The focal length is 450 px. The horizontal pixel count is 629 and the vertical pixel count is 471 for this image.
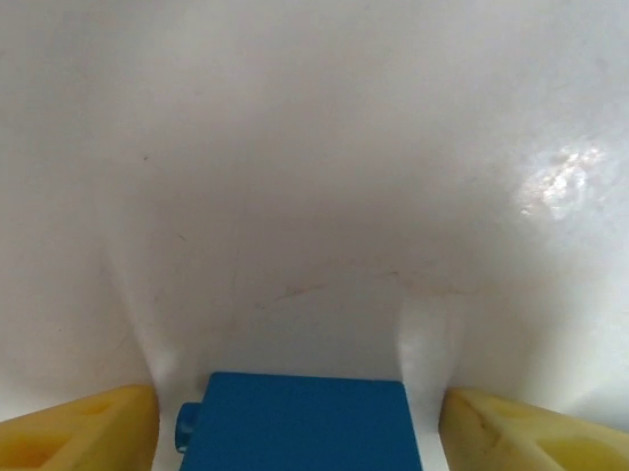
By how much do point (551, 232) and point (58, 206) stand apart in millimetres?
81

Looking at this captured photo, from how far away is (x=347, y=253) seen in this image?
2.96 inches

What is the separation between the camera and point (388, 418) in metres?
0.076

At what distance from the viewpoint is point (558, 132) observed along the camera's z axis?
0.067 metres

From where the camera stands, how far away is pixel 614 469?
0.066m

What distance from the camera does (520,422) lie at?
0.076m

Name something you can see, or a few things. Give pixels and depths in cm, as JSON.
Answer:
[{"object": "blue brick", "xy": [294, 449], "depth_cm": 6.9}]

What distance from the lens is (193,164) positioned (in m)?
0.070

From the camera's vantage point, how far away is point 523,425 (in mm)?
74

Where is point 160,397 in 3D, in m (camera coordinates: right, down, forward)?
(-0.031, 0.033, 0.090)

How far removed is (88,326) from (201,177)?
0.126 ft

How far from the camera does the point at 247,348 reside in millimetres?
84

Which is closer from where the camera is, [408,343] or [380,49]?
[380,49]

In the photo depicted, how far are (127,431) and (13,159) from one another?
4.9 cm

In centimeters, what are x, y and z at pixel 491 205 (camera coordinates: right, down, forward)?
(2.8, -0.5, 7.1)

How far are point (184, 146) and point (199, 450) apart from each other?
0.047m
